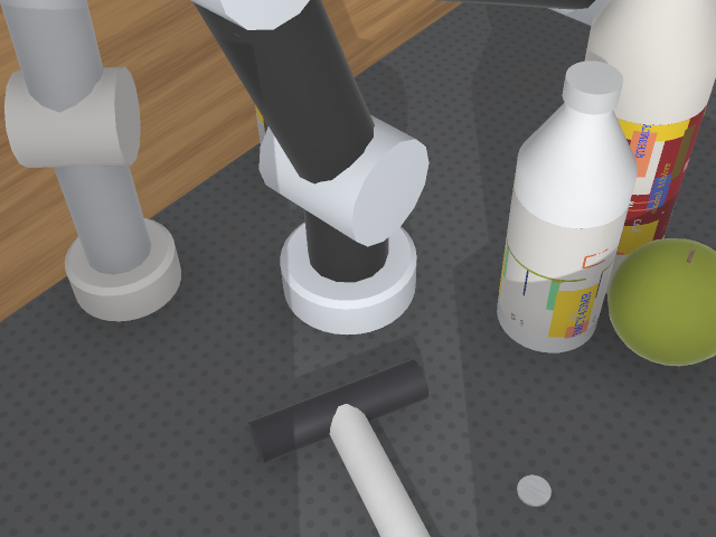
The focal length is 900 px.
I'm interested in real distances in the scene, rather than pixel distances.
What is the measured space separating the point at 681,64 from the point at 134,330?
15.28 inches

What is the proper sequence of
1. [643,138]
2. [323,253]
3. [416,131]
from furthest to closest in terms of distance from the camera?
[416,131], [323,253], [643,138]

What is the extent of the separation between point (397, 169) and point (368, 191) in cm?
2.6

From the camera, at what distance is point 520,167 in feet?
1.702

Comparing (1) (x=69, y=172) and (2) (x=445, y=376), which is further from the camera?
(2) (x=445, y=376)

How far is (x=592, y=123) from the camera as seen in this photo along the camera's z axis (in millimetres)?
484

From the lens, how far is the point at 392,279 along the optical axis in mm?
601

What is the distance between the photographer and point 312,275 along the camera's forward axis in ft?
1.985

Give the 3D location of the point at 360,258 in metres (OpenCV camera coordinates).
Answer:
(0.002, -0.006, 0.586)

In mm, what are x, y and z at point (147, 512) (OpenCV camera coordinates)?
(-124, 144, 529)

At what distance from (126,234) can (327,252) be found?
0.133 metres

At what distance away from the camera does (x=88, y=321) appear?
62.9 centimetres

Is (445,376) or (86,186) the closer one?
(86,186)

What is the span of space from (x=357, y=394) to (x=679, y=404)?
20.5 centimetres

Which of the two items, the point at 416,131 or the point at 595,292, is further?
the point at 416,131

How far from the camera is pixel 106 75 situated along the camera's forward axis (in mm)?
520

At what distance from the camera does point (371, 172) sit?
1.684ft

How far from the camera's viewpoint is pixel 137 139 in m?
0.559

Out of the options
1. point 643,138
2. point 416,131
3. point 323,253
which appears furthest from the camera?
point 416,131

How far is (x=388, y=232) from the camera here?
0.564m

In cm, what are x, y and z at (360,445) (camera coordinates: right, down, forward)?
(0.2, 10.4, 52.7)

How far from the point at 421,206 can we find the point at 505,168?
81 millimetres

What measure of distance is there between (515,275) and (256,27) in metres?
0.258
